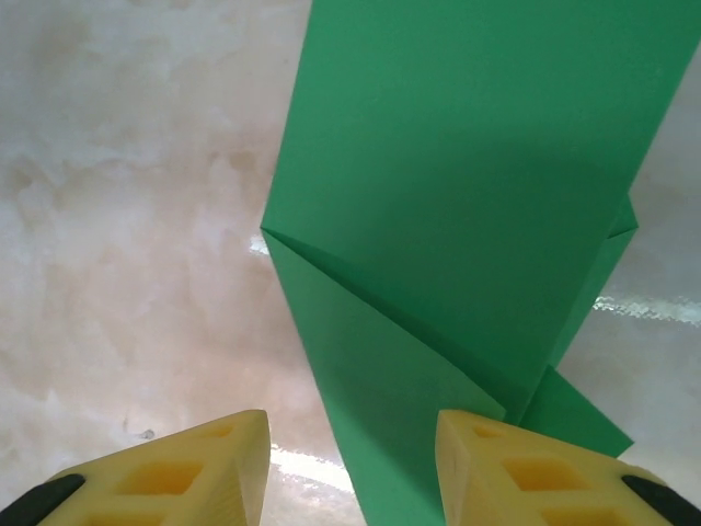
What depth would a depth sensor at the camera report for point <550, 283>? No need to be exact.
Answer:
I'd say 0.08 m.
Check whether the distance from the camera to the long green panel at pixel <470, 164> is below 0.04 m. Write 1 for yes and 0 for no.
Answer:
0
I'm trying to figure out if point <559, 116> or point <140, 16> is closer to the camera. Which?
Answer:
The closer one is point <559, 116>.
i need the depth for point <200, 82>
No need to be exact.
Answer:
Roughly 0.15 m.
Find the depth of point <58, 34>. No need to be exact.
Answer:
Point <58, 34> sits about 0.16 m away.
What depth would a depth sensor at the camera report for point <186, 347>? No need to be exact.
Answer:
Approximately 0.15 m.
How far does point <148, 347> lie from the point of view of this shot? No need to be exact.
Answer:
Roughly 0.15 m from the viewpoint.
